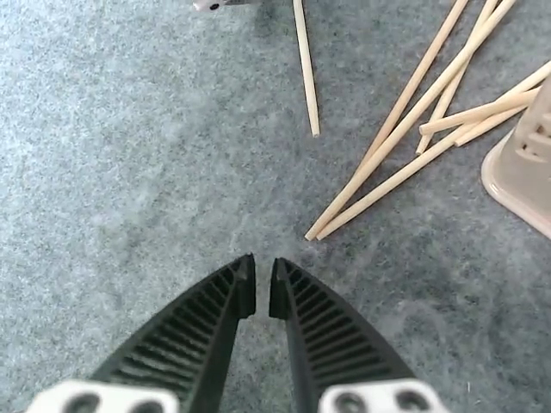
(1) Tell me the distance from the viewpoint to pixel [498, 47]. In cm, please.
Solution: Estimated at 23.3 cm.
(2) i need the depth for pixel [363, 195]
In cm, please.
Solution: 22.0 cm, roughly.
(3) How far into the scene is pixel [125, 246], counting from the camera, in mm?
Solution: Maybe 249 mm.
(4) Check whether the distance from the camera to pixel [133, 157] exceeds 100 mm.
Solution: yes
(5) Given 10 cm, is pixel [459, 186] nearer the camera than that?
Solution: no
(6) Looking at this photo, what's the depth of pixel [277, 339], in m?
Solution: 0.208 m.
